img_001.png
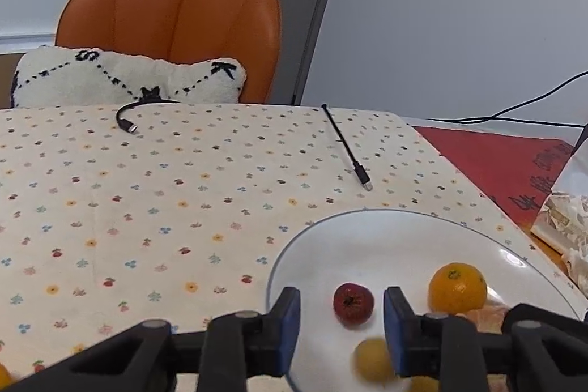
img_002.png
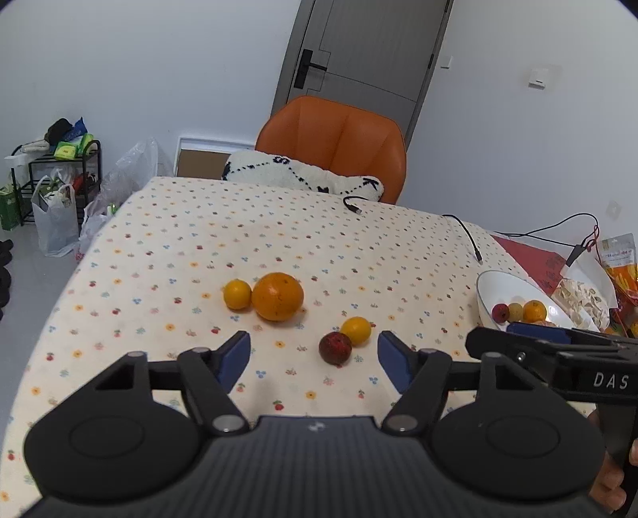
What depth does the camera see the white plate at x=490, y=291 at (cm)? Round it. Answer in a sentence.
Along the camera's viewing axis, the white plate at x=490, y=291 is 35cm out.
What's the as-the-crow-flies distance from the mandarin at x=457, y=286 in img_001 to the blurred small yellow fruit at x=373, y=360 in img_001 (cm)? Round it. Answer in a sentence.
From the mandarin at x=457, y=286 in img_001 to the blurred small yellow fruit at x=373, y=360 in img_001 it is 7cm.
